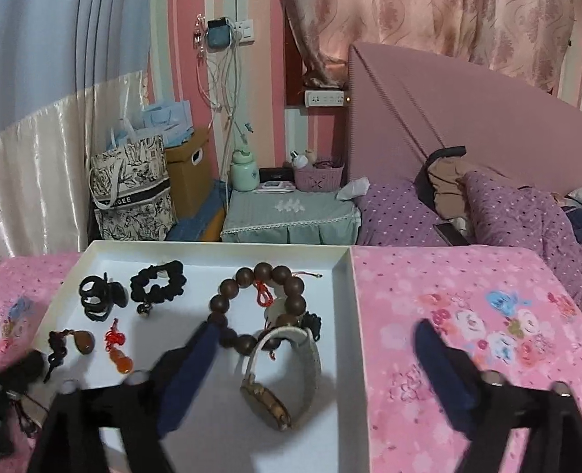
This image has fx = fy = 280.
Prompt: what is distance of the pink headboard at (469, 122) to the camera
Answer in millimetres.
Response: ~891mm

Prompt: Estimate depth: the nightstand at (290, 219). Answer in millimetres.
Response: ~957mm

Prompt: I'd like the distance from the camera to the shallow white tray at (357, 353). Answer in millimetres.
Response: ~203mm

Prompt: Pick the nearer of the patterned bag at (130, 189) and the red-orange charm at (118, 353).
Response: the red-orange charm

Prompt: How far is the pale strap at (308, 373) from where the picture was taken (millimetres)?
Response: ~206mm

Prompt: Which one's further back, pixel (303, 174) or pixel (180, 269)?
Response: pixel (303, 174)

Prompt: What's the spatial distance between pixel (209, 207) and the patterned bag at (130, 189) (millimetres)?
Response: ~370mm

